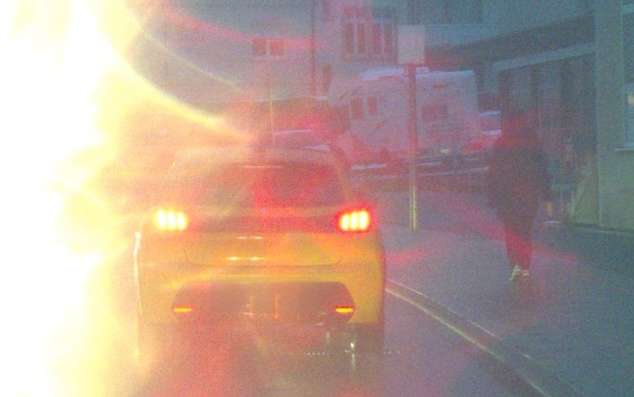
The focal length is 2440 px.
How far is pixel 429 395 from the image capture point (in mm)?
15732

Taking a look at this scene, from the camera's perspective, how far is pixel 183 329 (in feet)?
52.0

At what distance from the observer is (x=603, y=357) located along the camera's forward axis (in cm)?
1592

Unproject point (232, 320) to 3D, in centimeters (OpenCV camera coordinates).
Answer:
(-54, 78, 1585)

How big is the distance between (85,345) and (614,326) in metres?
4.41

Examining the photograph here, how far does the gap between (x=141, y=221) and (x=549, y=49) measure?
3971 centimetres

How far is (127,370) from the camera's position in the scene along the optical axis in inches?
626

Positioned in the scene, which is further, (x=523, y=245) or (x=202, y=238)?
(x=523, y=245)

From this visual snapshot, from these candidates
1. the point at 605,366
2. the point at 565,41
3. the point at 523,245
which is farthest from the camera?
the point at 565,41

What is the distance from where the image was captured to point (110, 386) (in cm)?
1594

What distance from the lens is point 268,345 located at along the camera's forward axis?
1585 cm

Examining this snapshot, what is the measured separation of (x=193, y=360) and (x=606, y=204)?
73.6ft

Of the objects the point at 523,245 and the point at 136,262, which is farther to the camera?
the point at 523,245

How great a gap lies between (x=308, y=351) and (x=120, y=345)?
1.22m

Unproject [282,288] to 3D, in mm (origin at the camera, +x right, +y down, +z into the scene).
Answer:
(-221, 575, 15879)

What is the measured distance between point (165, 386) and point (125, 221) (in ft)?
3.57

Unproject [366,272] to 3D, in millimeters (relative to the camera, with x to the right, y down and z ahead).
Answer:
(325, 479, 15929)

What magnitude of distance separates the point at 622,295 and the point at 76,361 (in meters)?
7.35

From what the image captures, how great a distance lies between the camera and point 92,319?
51.4 ft

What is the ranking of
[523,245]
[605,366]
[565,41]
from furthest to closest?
1. [565,41]
2. [523,245]
3. [605,366]

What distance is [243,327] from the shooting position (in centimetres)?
1585

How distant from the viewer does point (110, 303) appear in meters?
15.7

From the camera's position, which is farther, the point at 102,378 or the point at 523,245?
the point at 523,245
